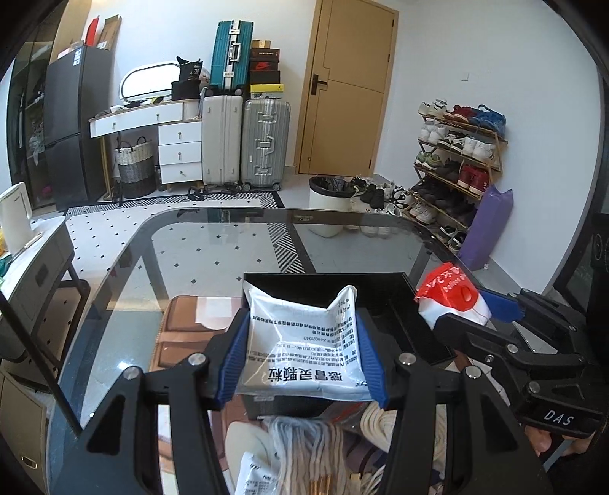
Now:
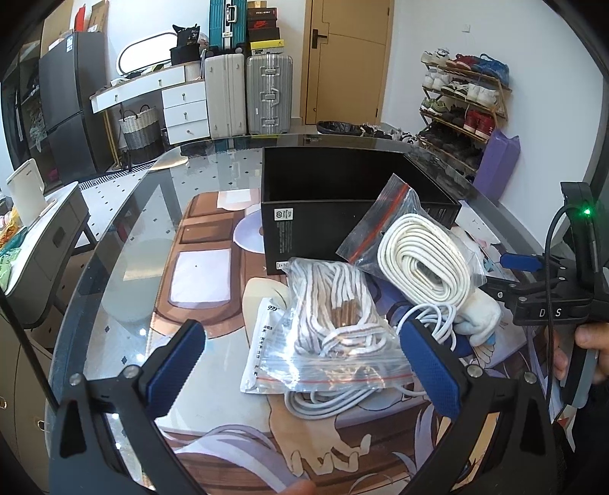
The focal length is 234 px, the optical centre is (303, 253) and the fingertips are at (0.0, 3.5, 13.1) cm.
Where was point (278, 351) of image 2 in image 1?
out of view
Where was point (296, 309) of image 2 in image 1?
[277, 485]
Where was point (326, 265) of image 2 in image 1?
[306, 430]
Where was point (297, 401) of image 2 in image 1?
out of view
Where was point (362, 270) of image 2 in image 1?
[343, 427]
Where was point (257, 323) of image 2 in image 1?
[240, 475]
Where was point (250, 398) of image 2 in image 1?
out of view
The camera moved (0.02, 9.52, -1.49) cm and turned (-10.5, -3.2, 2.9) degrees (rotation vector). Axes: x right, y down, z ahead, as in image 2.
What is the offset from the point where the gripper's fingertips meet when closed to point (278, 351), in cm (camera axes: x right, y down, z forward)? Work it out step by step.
Same point in image 1: out of view, so can't triangulate
Depth by eye: about 11.2 cm
Right of the camera: about -1.3 cm
Down from the camera: about 5.0 cm
From the fingertips = (right, down, depth) - fingertips = (-1.3, 5.0, 11.2) - (0.0, 3.5, 13.1) = (-1.3, 1.5, -1.9) cm
Between the fingers? maybe
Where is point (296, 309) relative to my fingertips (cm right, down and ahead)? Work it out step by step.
Same point in image 1: (277, 485)
Lens distortion: too large to triangulate
Depth by eye: about 12.5 cm
Right of the camera = (x - centre x) * depth / focal length = (296 - 303) * 12.5 / 234 = -0.4 cm
Down from the camera = (y - centre y) * depth / focal length = (309 - 253) * 12.5 / 234 = 3.0 cm
From the fingertips = (right, down, depth) - fingertips = (-0.4, 3.0, 12.5) - (0.0, 3.5, 13.1) = (-0.4, -0.5, -0.6) cm
Between the fingers? yes
